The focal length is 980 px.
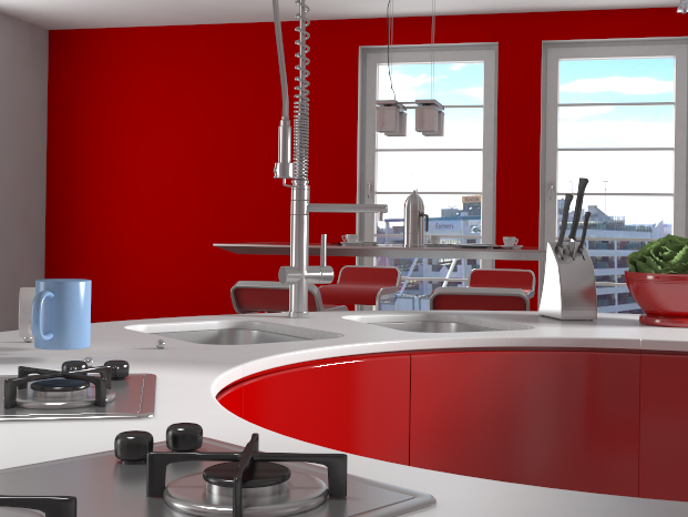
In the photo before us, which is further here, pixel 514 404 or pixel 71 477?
pixel 514 404

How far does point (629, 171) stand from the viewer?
6700 mm

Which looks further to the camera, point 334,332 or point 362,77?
point 362,77

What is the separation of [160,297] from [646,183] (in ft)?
12.0

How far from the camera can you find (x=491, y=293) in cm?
390

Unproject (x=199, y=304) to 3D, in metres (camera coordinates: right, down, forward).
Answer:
(-1.08, 0.34, 7.39)

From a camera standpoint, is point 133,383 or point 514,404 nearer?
point 133,383

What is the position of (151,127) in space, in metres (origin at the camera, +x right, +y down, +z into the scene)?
(-1.46, -1.00, 7.46)

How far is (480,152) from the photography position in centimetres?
695

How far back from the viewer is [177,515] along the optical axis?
68 cm

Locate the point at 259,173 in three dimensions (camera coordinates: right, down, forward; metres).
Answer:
(-0.62, -0.63, 7.25)

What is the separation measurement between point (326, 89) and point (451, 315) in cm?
492

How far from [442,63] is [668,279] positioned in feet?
16.8

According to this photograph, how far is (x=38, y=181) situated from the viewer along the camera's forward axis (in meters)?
7.59

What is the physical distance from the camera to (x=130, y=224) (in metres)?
7.52

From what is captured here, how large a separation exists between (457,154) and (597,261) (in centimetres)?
124

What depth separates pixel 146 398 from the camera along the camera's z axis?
113cm

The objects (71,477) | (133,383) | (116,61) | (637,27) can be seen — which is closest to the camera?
(71,477)

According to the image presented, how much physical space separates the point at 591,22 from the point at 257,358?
5.68 metres

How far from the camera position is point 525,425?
1.91 m

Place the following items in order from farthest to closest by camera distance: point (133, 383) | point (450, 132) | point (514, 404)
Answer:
point (450, 132), point (514, 404), point (133, 383)

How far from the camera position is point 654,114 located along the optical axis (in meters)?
6.65

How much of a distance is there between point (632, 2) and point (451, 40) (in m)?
1.25
